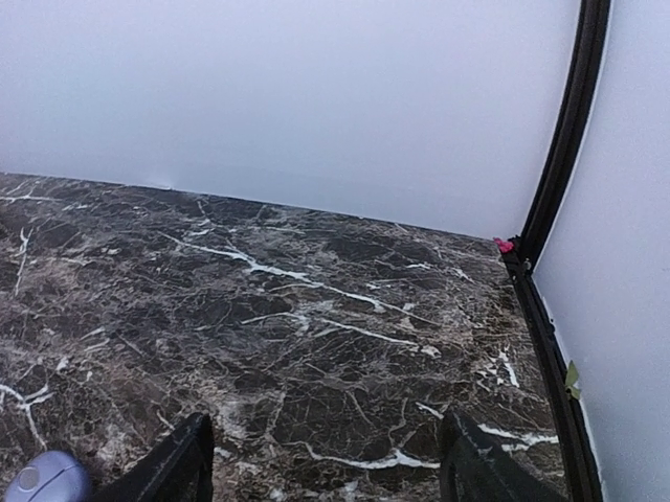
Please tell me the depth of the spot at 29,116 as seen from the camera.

20.3 in.

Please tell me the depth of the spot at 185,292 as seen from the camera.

12.6 in.

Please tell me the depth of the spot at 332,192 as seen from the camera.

19.5 in.

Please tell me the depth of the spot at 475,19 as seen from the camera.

13.4 in.

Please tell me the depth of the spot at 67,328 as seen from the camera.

10.1 in.

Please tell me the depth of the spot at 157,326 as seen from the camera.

10.9 in.

